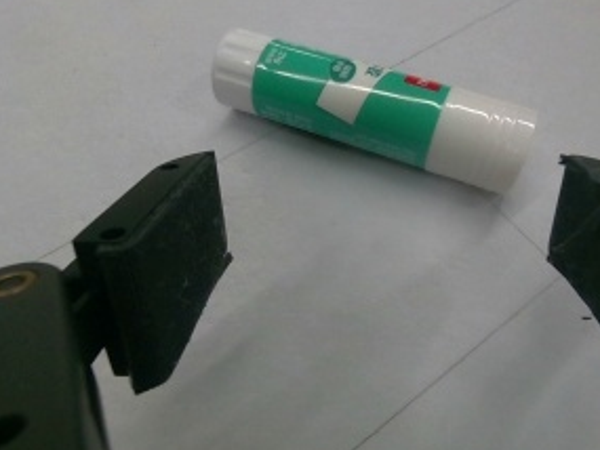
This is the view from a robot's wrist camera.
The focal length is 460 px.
Input: Is the gap between the camera and the glue stick at (x=371, y=108) smaller than 0.06 meters?
Output: No.
Input: How far off is the spot at (x=356, y=379) from whoever took this picture? Give it in m. Round it.
Output: 0.11
Input: depth from camera for the spot at (x=508, y=45)
Give it in m. Round it.
Output: 0.16
Input: please estimate depth for the spot at (x=558, y=139)
Give it in m. Round it.
Output: 0.14
Input: From this vantage point, how far off is the spot at (x=415, y=244)? Give it in m. Round it.
Output: 0.13
Input: So how far away from us is the spot at (x=5, y=150) in this picture? Give it in m. Round it.
Output: 0.16
